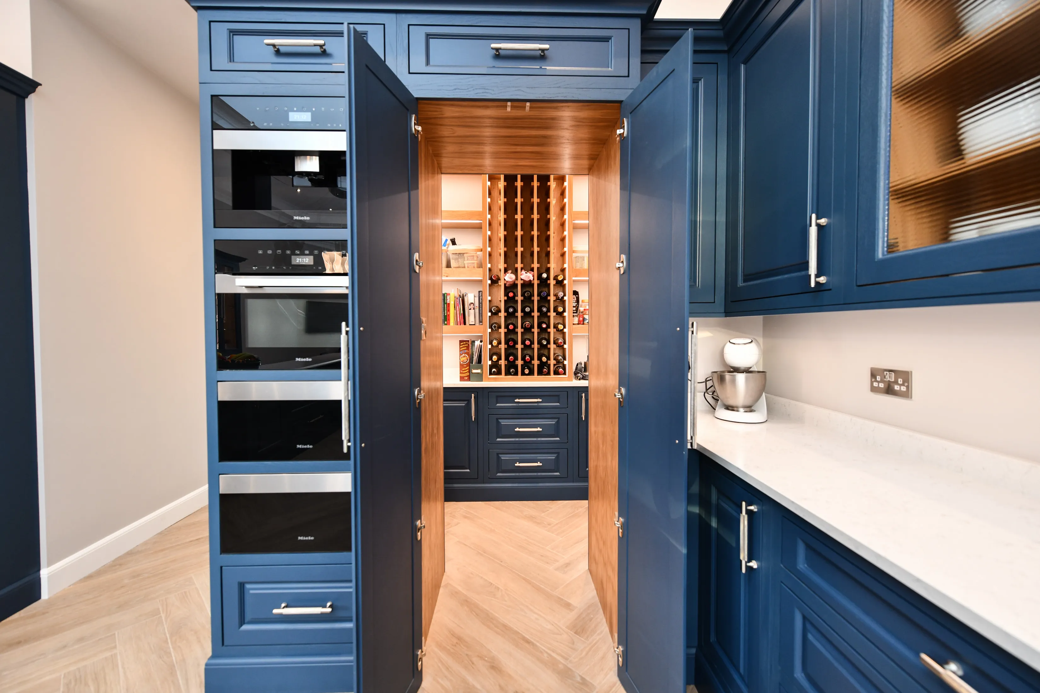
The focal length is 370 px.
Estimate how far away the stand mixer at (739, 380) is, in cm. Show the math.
Edge pixels: (738, 337), (739, 422)
Actual size ≈ 35.0 cm
Apparent size = √((739 - 738)² + (422 - 337)²) = 85 px
Distance = focal length × actual size / apparent size = 370 × 35.0 / 85 = 152.4 cm
